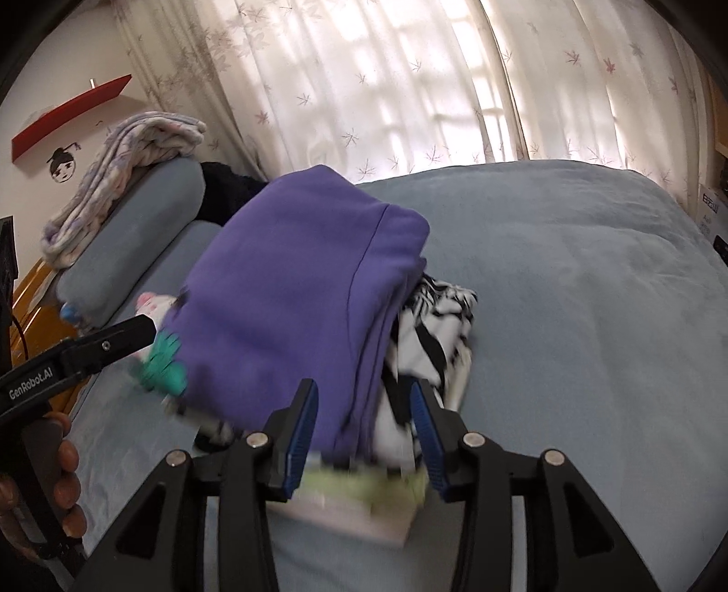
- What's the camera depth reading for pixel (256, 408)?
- about 17.2 cm
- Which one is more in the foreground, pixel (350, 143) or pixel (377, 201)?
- pixel (377, 201)
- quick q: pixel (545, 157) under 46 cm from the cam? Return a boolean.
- false
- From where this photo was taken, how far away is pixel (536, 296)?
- about 40.8 cm
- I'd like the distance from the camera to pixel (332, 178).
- about 30.0 cm
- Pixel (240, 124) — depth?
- about 94.7 cm
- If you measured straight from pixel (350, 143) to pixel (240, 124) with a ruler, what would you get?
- about 48.3 cm
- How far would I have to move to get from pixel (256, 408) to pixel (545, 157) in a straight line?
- about 111.3 cm
